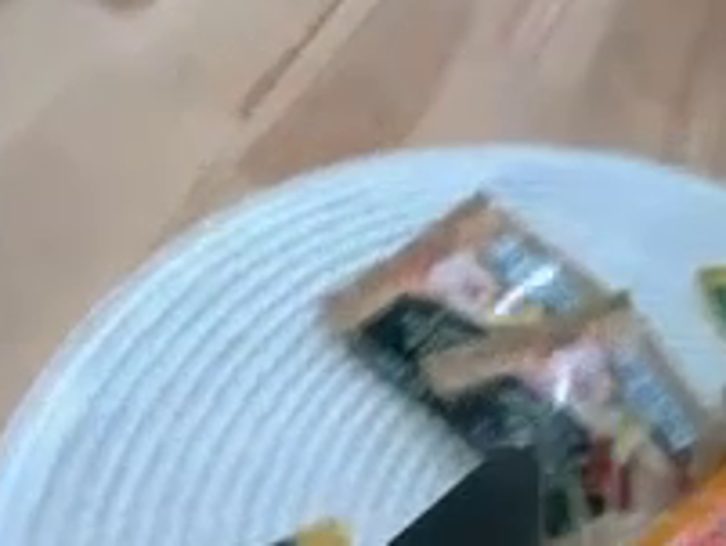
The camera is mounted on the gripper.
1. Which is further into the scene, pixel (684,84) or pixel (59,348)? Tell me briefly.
Pixel (684,84) is the more distant one.
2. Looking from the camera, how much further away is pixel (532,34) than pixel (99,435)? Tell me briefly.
Pixel (532,34) sits 173 millimetres further back.
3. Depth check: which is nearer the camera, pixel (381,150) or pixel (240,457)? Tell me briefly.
Pixel (240,457), by the look of it.
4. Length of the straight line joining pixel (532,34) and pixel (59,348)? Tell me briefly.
Straight line: 234 millimetres.
